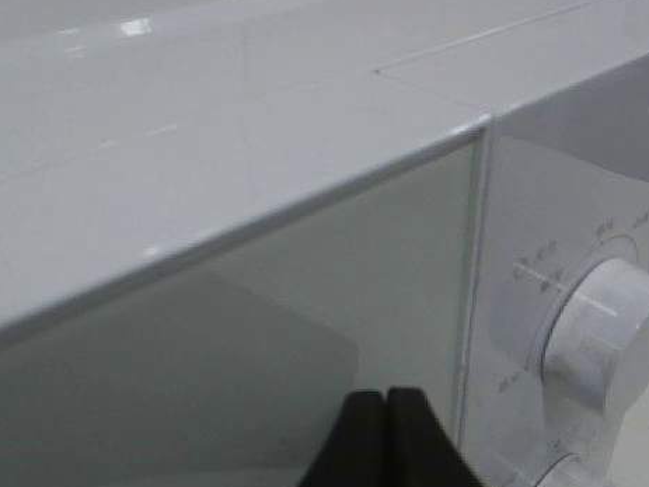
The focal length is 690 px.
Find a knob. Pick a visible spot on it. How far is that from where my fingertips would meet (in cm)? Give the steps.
Where the fingertips would meet: at (375, 434), depth ~ 12.1 cm
Knob: at (613, 331), depth ~ 18.6 cm
Forward = object depth - fingertip depth = 18.6 - 12.1 = 6.5 cm
Right of the fingertips ~ 6.4 cm
Down from the fingertips ~ -1.1 cm
Distance = sqrt(forward**2 + right**2 + down**2) = sqrt(6.5**2 + 6.4**2 + (-1.1)**2) = 9.2 cm
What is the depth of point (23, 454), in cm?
8.3
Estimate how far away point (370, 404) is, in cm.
10.9
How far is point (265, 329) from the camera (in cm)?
10.3
